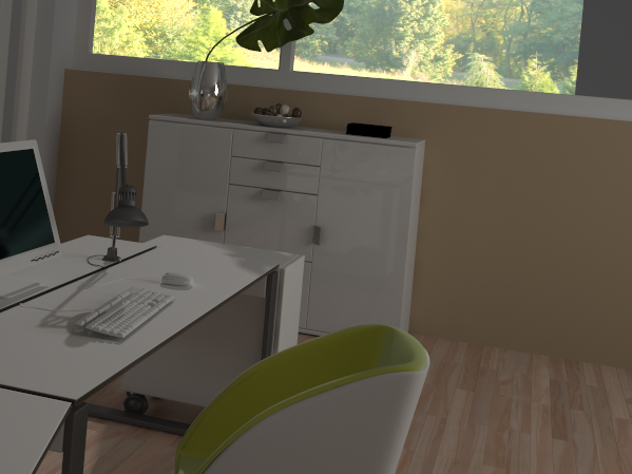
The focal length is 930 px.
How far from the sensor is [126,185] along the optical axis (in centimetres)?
292

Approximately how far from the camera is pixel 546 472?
3739 mm

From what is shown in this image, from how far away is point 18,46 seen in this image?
5.37 m

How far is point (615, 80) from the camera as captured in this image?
16.6 feet

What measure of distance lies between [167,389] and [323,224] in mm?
1593

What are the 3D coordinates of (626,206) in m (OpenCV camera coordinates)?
(1.63, -0.17, 5.05)

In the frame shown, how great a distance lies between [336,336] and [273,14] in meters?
3.14

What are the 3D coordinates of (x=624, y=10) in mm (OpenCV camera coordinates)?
(1666, -1221, 4987)

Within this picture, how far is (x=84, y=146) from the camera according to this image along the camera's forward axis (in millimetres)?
5725

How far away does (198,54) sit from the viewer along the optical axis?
5.58 m

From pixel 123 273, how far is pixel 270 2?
2519 millimetres

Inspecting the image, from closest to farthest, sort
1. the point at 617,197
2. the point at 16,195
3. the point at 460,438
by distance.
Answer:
1. the point at 16,195
2. the point at 460,438
3. the point at 617,197

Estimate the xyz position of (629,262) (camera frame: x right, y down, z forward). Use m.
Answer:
(1.65, 0.12, 5.09)

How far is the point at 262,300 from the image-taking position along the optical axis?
360cm

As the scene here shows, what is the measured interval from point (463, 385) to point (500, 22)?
198 cm

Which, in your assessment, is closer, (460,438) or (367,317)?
(460,438)

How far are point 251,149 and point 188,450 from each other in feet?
9.32

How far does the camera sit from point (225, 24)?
217 inches

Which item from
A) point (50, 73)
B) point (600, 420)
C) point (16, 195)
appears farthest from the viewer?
point (50, 73)

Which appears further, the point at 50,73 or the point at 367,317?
the point at 50,73

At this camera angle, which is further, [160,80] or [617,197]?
[160,80]

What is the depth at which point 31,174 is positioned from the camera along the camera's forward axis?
291 cm

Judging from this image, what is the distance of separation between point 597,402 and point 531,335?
28.7 inches
